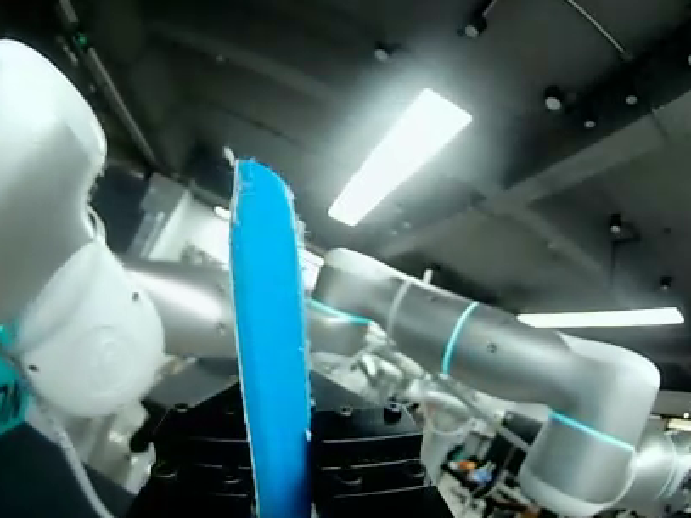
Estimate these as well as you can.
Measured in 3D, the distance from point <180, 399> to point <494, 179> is 124.8 in.
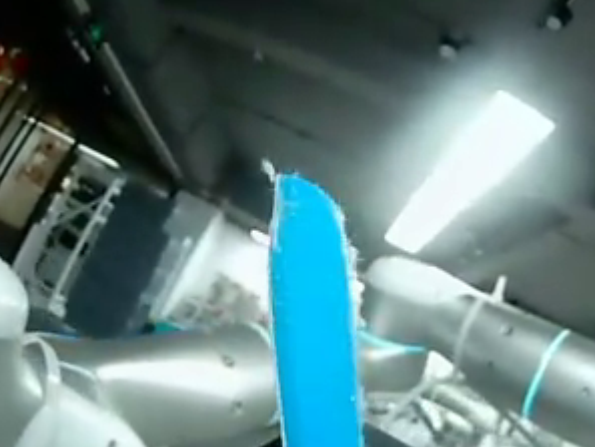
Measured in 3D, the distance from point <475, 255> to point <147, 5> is 173.3 in.
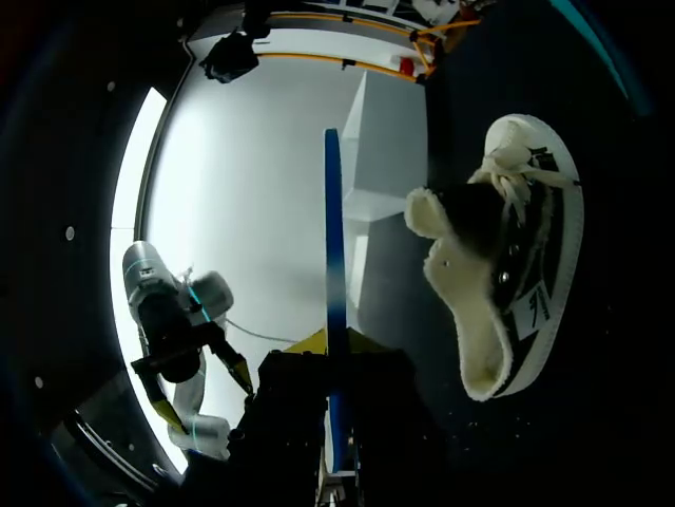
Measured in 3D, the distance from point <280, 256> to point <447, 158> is 55.4 in.
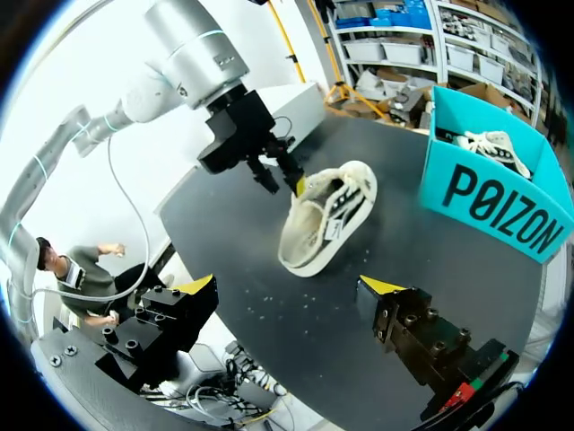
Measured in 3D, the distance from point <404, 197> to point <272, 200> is 12.0 in.
